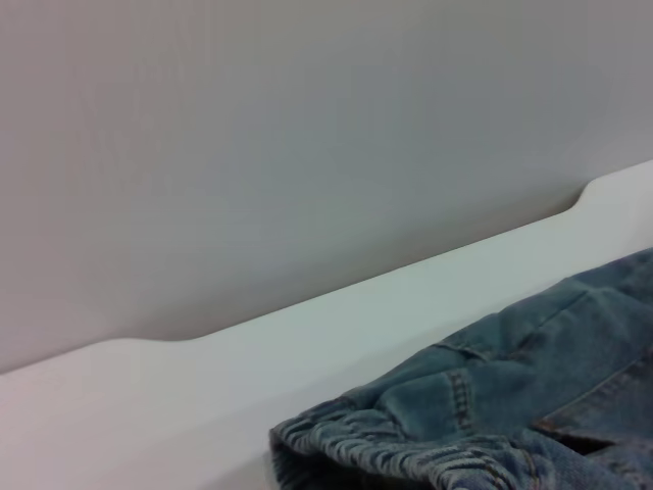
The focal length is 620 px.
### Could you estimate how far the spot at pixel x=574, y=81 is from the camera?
443 millimetres.

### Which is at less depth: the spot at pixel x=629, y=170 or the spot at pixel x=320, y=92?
The spot at pixel x=320, y=92.

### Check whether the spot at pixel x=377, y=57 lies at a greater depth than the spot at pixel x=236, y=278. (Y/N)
N.

